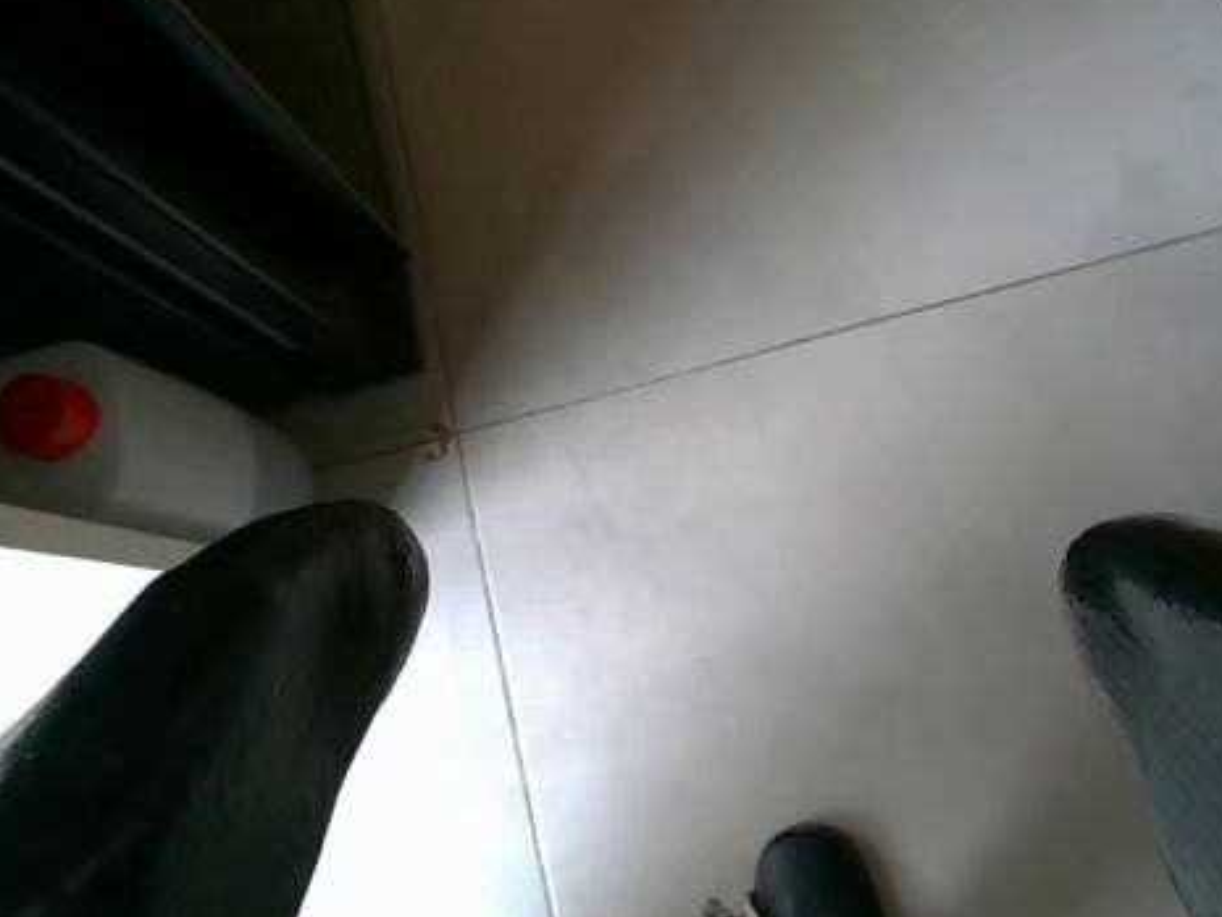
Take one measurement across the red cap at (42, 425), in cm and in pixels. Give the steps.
Physical size ≈ 4.1 cm
Edges: (33, 459), (58, 375)
Apparent size = √((58 - 33)² + (459 - 375)²) = 88 px
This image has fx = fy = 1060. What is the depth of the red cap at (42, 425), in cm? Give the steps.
Distance = focal length · physical size / apparent size = 1060 · 4.1 / 88 = 49.4 cm
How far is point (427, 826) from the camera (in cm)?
67.2
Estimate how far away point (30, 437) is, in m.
0.492
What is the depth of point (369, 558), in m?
0.088
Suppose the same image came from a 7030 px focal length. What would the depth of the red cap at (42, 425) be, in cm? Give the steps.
Distance = focal length · physical size / apparent size = 7030 · 4.1 / 88 = 327.5 cm
